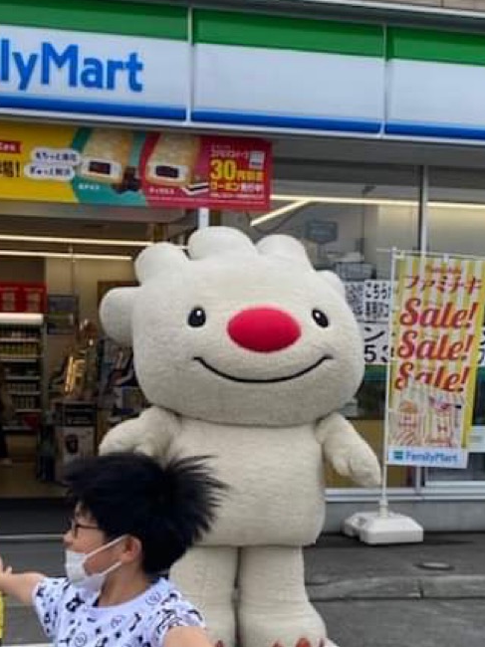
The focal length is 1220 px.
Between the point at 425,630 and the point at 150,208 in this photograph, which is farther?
the point at 150,208

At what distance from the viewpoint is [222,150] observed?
34.4ft

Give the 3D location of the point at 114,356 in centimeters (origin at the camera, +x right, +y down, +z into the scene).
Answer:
(-143, 38, 1358)

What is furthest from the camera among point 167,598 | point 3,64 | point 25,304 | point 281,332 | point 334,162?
point 25,304

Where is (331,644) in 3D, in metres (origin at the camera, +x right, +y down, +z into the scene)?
(0.57, 2.05, 7.68)

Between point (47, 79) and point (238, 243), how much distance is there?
8.90 feet

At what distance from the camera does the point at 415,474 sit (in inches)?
451

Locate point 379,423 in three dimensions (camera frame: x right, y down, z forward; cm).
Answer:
(126, 92, 1122)

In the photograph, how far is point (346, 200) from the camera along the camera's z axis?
37.8 ft

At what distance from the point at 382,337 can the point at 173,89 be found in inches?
118

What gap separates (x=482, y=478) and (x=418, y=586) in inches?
108

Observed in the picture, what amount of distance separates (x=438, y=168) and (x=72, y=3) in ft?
12.8

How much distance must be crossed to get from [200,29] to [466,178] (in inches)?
128

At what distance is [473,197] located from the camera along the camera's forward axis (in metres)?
11.9

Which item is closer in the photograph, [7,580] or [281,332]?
[7,580]

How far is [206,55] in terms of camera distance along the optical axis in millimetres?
10039

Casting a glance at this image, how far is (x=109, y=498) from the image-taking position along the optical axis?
8.91 ft

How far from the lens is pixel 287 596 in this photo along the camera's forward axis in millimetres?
7232

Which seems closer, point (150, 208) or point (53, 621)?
point (53, 621)

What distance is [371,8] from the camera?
10.3m

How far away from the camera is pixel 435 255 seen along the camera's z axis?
434 inches

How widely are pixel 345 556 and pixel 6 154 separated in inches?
168

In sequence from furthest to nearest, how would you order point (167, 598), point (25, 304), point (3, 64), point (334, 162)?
point (25, 304) > point (334, 162) > point (3, 64) > point (167, 598)
